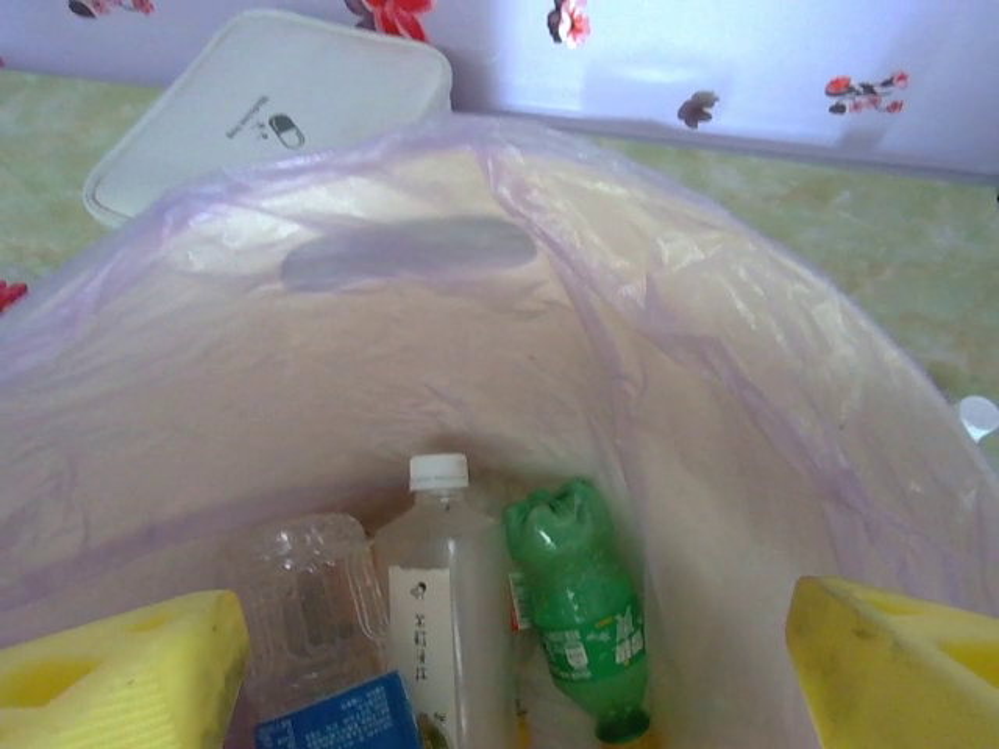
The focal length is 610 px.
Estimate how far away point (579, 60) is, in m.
0.548
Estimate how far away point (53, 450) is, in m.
0.183
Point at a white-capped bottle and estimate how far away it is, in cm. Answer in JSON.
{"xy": [442, 557], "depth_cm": 28.8}
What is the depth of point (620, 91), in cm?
56.8
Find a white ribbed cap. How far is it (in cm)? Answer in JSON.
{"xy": [431, 472], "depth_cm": 31.2}
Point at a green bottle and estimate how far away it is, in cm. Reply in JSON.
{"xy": [587, 617], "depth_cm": 32.6}
